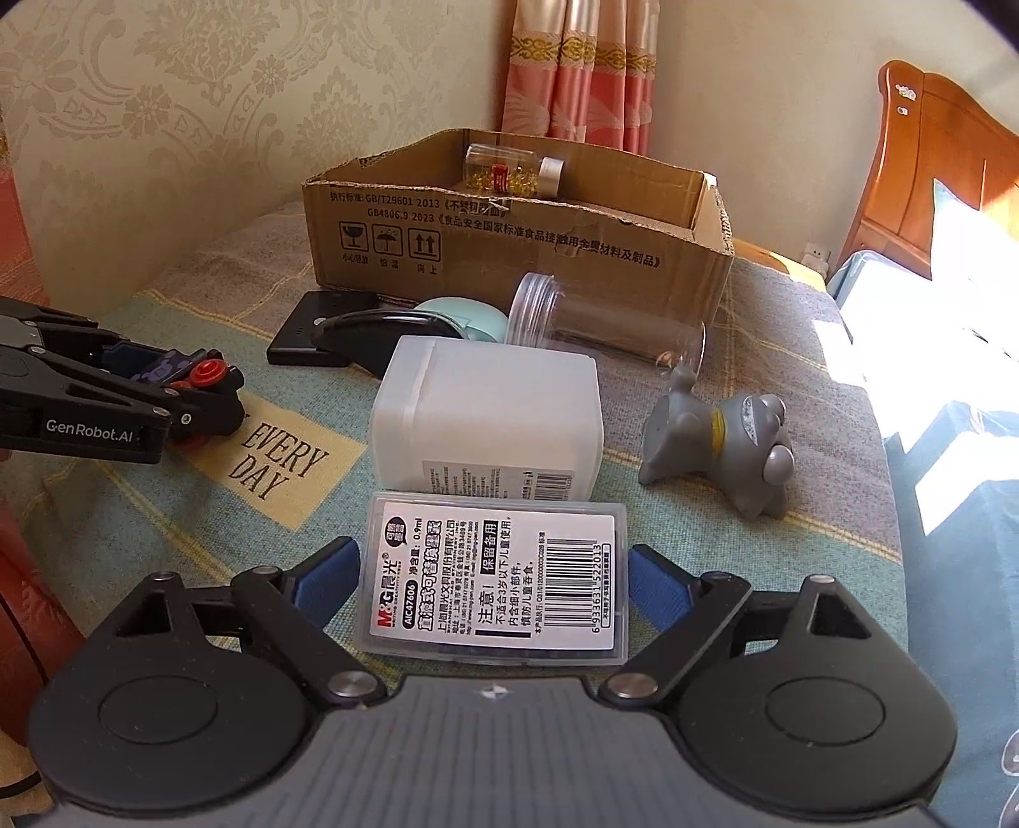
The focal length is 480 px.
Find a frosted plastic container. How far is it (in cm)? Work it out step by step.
Position in the image: (469, 418)
Edge pixels: (372, 411), (603, 427)
Apparent size = sqrt((603 - 372)**2 + (427 - 411)**2) = 232 px
True size ~ 8.1 cm
Distance from the camera = focal length * true size / apparent size = 480 * 8.1 / 232 = 16.8 cm
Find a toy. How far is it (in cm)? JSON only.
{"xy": [737, 441], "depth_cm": 17.3}
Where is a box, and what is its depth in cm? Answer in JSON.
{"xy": [635, 231], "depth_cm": 20.6}
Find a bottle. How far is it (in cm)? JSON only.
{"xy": [504, 171], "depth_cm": 38.6}
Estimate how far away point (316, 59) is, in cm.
36.5
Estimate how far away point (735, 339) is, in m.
0.287
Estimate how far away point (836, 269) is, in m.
1.088
